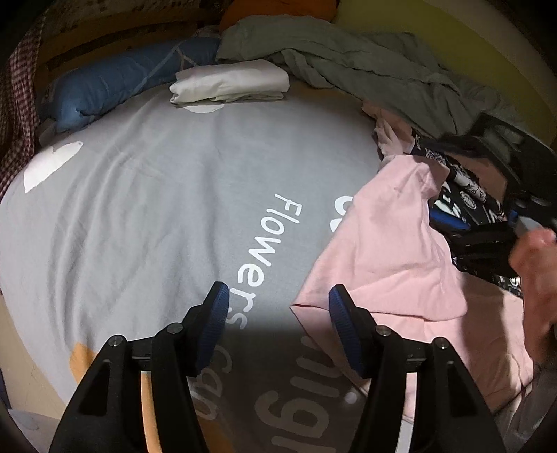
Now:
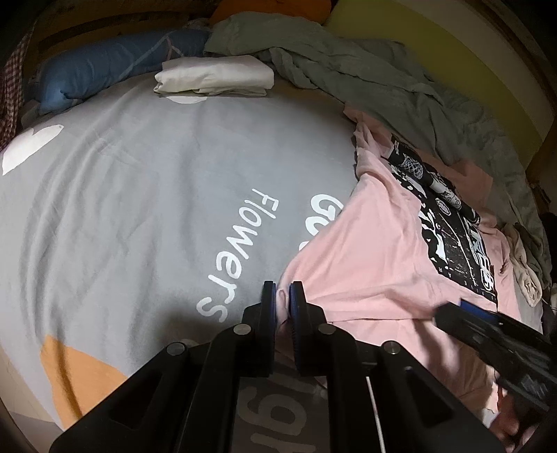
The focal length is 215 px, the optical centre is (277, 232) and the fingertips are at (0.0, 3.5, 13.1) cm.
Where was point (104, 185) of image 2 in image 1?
[129, 197]
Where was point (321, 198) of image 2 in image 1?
[345, 199]
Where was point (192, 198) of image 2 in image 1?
[216, 208]
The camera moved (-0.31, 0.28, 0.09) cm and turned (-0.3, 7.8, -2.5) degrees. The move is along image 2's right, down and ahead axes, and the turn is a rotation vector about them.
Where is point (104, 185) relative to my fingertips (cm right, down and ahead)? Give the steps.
In image 1: (129, 197)
Lens distortion: too large to triangulate
Depth by eye ≈ 11.8 cm
Right of the camera ≈ -12.9 cm
Down from the camera ≈ -3.5 cm
Offset = (right, down, depth) − fingertips = (-12.9, -3.5, 11.8) − (0.0, 3.5, 13.1) = (-12.9, -7.0, -1.3) cm
Between the fingers? no
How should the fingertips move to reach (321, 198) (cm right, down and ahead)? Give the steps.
In image 1: (345, 199)
Lens distortion: small
Without the rotation = (345, 199) rotated by (0.3, -7.8, 2.5) degrees = (315, 201)
Parallax in x = 315 − 321 = -6 px, too small to triangulate
Depth by eye ≈ 17.5 cm
Right of the camera ≈ 3.7 cm
Down from the camera ≈ -2.9 cm
Offset = (right, down, depth) − fingertips = (3.7, -2.9, 17.5) − (0.0, 3.5, 13.1) = (3.7, -6.4, 4.4) cm
Between the fingers? no
